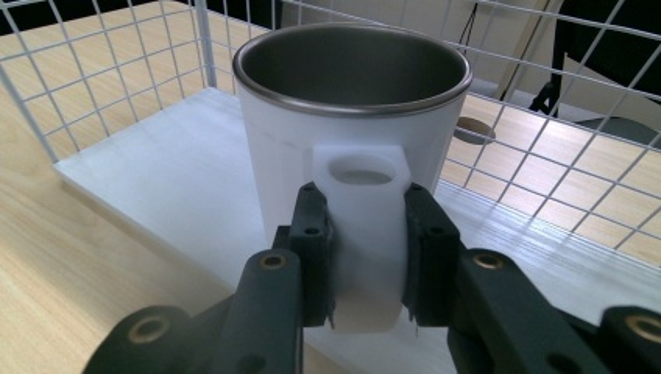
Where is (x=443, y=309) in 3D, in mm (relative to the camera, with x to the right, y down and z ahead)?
(26, 28, 78)

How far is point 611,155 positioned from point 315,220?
1.213 feet

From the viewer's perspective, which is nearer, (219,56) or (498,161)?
(498,161)

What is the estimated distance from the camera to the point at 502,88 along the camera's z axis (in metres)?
1.541

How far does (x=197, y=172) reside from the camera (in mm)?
242

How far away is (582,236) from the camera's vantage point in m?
0.224

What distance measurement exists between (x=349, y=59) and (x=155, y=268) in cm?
16.5

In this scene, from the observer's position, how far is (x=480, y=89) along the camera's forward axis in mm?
1620

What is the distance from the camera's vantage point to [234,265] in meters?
0.188

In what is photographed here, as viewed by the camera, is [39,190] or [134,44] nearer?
[39,190]

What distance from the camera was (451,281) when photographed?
0.075m

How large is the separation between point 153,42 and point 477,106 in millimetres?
416

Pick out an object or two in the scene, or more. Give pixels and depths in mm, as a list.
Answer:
- white mug [351,123]: 89 mm

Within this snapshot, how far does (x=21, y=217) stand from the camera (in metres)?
0.223

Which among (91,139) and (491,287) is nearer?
(491,287)

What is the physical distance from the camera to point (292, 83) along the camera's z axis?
0.578 feet

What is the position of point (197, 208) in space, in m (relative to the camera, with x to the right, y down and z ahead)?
(-0.085, 0.014, 0.217)

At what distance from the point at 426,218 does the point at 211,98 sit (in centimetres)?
29.0
